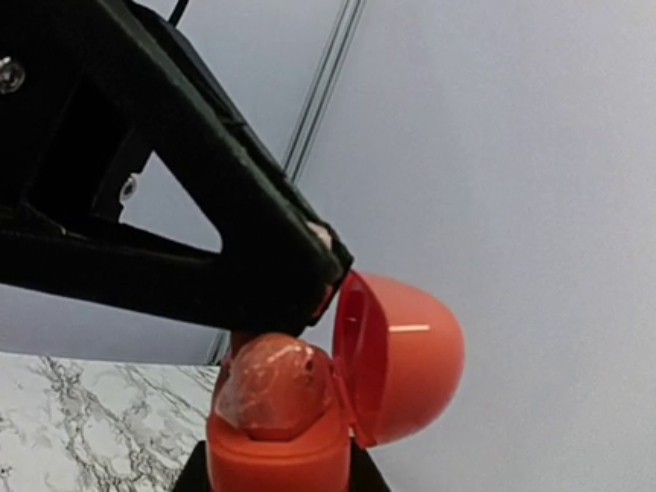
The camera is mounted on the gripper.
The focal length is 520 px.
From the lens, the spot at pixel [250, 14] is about 81.9 centimeters away.
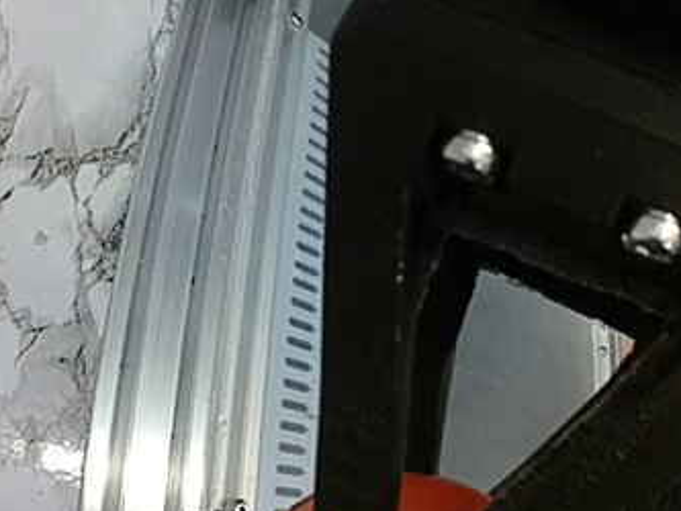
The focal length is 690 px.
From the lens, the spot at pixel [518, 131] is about 6.5 centimeters away.
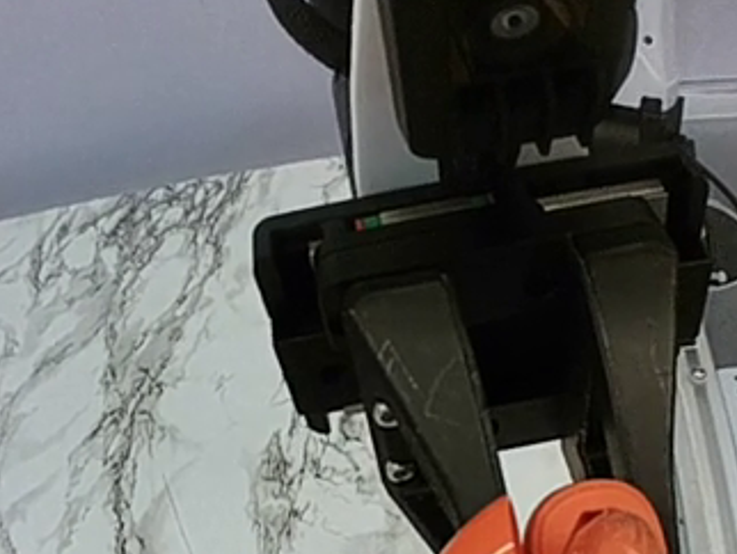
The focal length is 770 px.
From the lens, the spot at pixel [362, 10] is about 13.0 centimeters away.
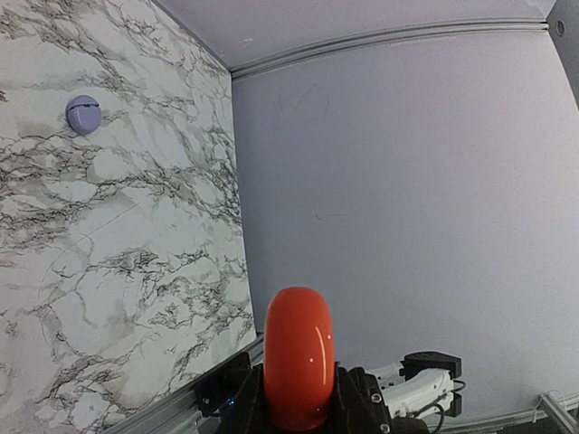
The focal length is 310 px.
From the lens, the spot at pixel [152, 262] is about 41.8 centimeters away.
